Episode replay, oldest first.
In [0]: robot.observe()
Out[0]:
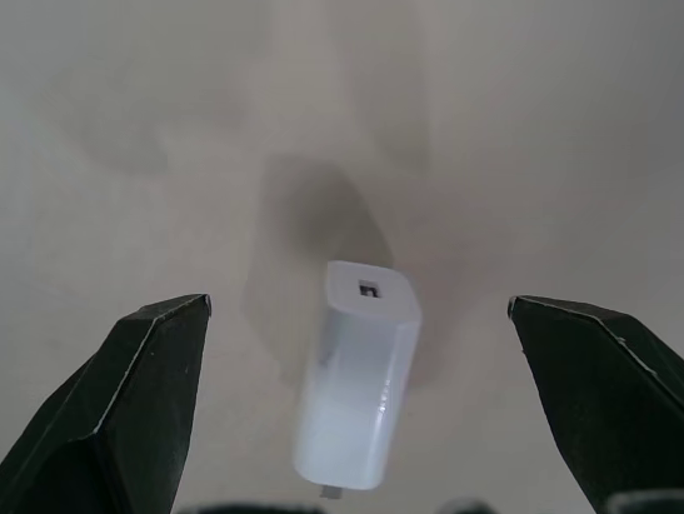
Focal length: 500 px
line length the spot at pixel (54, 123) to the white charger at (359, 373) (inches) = 4
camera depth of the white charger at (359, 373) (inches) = 5
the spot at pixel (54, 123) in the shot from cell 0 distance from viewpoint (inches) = 5
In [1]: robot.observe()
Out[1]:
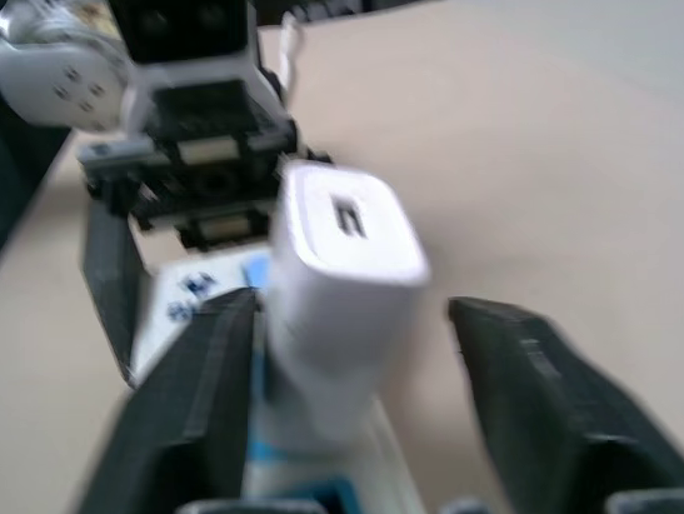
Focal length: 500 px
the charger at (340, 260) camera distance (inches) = 3
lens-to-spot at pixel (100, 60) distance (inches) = 9
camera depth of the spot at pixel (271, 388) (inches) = 4
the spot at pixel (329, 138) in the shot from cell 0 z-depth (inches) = 5
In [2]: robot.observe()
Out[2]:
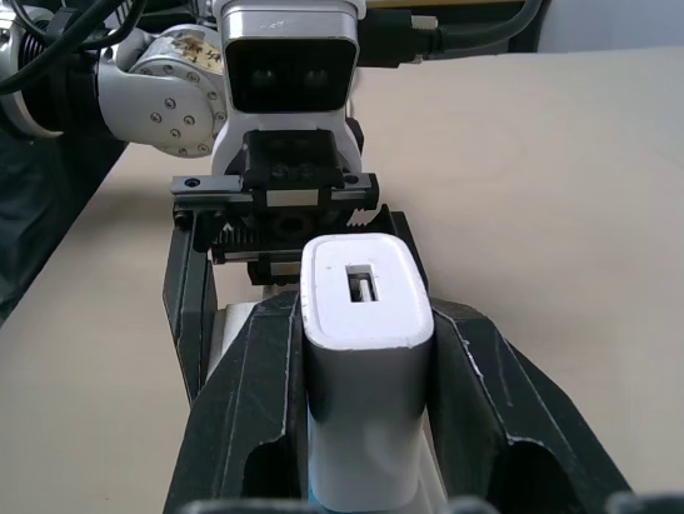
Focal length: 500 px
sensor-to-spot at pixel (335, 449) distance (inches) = 4
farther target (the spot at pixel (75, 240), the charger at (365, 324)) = spot at pixel (75, 240)
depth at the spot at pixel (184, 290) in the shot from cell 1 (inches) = 6
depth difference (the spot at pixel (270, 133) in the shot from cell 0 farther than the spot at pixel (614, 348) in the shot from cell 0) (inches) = 2
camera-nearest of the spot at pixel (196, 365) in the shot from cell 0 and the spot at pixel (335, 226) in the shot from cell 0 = spot at pixel (196, 365) in the shot from cell 0
